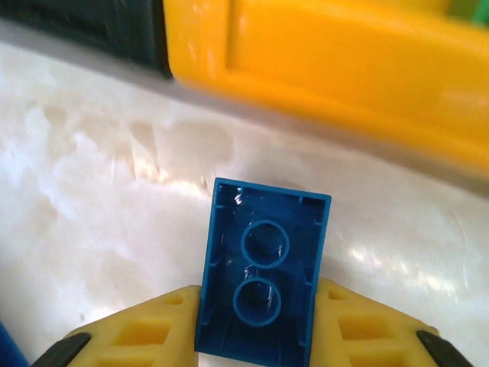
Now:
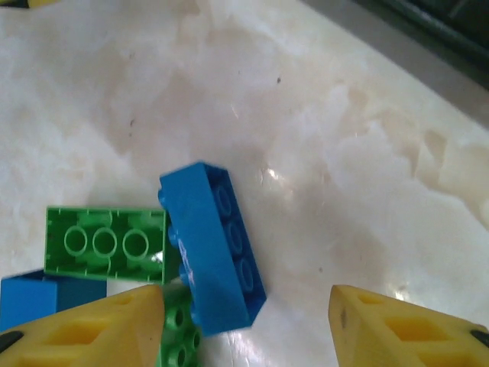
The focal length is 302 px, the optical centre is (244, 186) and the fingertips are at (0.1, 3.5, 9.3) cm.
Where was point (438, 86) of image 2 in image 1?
[126, 74]
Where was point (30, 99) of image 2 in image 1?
out of view
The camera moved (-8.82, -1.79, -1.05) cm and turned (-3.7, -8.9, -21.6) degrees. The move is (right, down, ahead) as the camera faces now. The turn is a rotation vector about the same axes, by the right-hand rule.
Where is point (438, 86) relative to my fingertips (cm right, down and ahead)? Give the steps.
Match in image 1: (126, 74)
Lens distortion: small
With the camera's turn undone = (126, 74) rotated by (3.7, 8.9, 21.6) degrees = (225, 29)
Parallax in x = 225 − 438 = -213 px
Pixels from centre = 225 − 244 = -19 px
Depth = (focal length × move right − pixels from centre × move ahead) / parallax = (302 × (-8.82) − (-19) × (-1.05)) / (-213) = (-2663.64 − 19.95) / (-213) = -2683.59 / (-213) = 12.6 cm
Right of the camera ≈ 8.2 cm
Down from the camera ≈ -4.3 cm
Offset = (right, down, depth) − fingertips = (8.2, -4.3, 12.6) − (0.1, 3.5, 9.3) = (8.1, -7.8, 3.3) cm
Between the fingers? no
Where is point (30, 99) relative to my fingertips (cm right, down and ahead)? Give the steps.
Match in image 1: out of view, so can't triangulate
Depth ≈ 17.7 cm
Right of the camera ≈ -12.8 cm
Down from the camera ≈ -5.2 cm
Offset = (right, down, depth) − fingertips = (-12.8, -5.2, 17.7) − (0.1, 3.5, 9.3) = (-12.9, -8.7, 8.4) cm
Between the fingers? no
